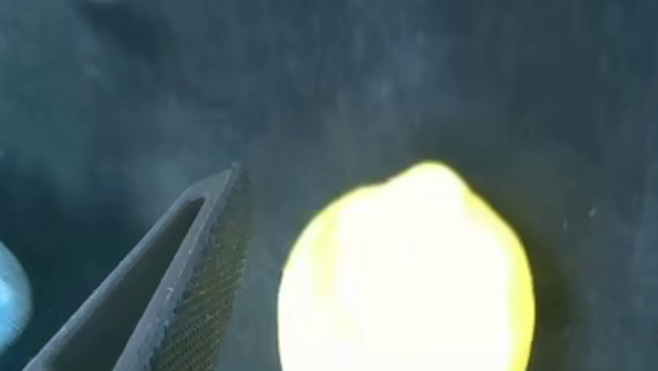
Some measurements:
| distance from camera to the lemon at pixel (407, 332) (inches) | 5.4 |
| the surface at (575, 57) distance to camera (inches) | 6.2 |
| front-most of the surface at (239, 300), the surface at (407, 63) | surface at (407, 63) |
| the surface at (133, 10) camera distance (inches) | 7.5 |
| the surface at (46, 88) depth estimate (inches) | 8.0 |
